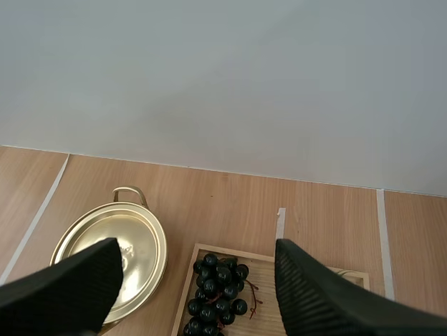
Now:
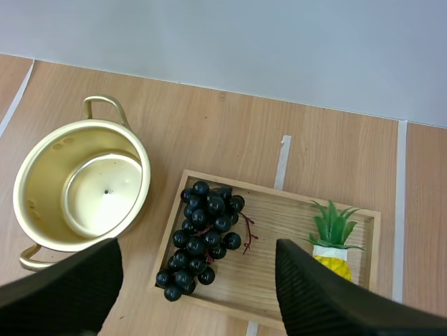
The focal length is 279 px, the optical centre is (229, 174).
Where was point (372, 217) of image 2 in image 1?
[362, 278]
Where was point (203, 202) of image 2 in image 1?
[213, 273]
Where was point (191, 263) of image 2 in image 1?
[204, 330]
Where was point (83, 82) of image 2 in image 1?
[108, 170]
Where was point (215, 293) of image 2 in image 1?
out of view
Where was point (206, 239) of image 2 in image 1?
[217, 306]
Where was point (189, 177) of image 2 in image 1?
[200, 250]
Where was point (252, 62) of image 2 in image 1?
[247, 152]
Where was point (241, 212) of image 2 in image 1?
[246, 280]
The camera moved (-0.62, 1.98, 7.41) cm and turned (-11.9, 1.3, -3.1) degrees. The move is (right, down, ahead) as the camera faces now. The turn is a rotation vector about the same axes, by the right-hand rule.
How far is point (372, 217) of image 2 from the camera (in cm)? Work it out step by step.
Same point in image 1: (362, 278)
Lens distortion: small
With the camera's turn undone = (362, 278) rotated by (11.9, -1.3, 3.1) degrees = (343, 222)
Shift in x = 343 - 372 = -29 px
Pixels from centre = 343 - 229 = 114 px
Depth = (focal length · move right - pixels from centre · move ahead) / shift = (279 · (-0.62) - 114 · 7.41) / (-29) = (-172.98 - 844.74) / (-29) = -1017.72 / (-29) = 35.1 cm
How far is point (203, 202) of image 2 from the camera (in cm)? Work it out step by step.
Same point in image 1: (213, 273)
Lens distortion: small
With the camera's turn undone = (213, 273) rotated by (11.9, -1.3, 3.1) degrees = (204, 210)
Shift in y = 210 - 202 = 8 px, too small to triangulate
Estimated depth ≈ 34.0 cm
